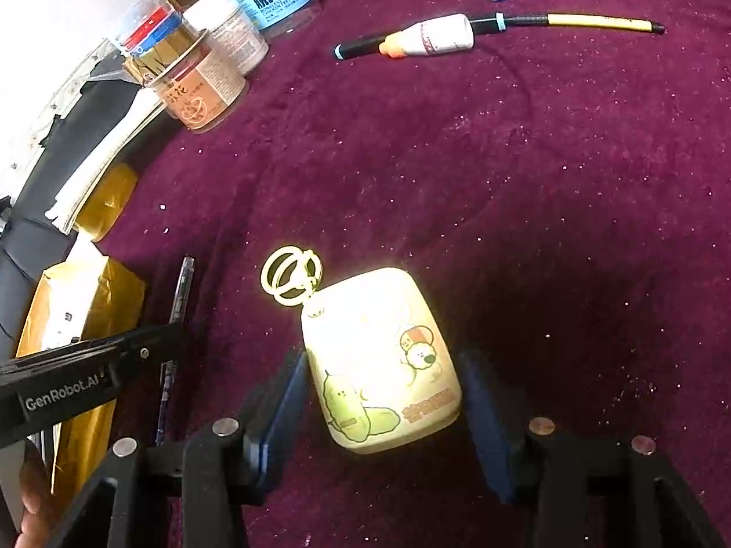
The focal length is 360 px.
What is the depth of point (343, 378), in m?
0.112
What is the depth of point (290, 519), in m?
0.119
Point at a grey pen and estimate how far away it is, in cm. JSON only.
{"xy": [180, 301], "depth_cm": 19.9}
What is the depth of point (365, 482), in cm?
11.8
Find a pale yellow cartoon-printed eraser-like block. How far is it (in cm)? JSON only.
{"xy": [383, 371], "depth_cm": 11.1}
